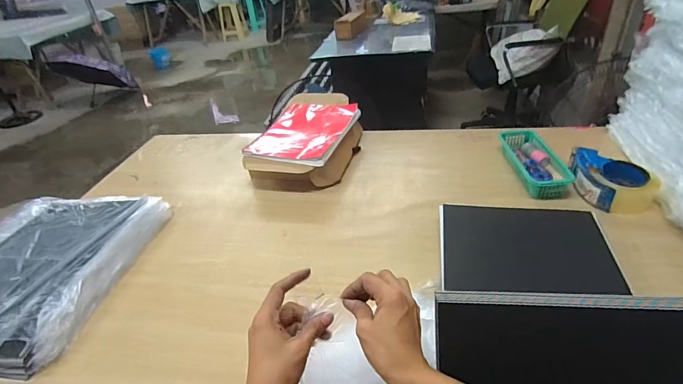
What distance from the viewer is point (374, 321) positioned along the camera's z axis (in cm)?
37.1

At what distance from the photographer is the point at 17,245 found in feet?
2.581

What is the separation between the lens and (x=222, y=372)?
558 mm

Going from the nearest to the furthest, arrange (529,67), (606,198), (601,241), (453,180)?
1. (601,241)
2. (606,198)
3. (453,180)
4. (529,67)

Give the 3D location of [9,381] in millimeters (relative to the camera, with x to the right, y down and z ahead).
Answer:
(-501, 287, 562)

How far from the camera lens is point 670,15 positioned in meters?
0.715

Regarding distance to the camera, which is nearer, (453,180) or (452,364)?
(452,364)

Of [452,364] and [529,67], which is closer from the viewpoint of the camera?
[452,364]

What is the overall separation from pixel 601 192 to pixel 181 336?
2.682 feet

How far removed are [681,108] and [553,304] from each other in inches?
23.38

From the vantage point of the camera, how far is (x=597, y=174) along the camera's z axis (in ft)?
2.435

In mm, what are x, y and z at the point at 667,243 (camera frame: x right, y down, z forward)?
(576, 91, 658)

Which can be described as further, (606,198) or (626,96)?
(626,96)

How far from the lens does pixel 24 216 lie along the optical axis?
0.858 m

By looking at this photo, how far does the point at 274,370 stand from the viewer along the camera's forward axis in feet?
1.173

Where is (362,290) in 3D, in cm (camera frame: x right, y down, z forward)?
(2.3, 10.8, 40.7)

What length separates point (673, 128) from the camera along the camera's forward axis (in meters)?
0.698

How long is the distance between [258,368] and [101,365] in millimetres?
390

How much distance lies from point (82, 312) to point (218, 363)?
0.277 meters

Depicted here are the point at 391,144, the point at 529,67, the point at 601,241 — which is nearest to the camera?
the point at 601,241

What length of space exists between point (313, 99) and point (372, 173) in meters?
0.379

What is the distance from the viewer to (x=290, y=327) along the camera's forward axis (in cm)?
42.2

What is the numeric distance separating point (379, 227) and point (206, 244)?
1.178 ft
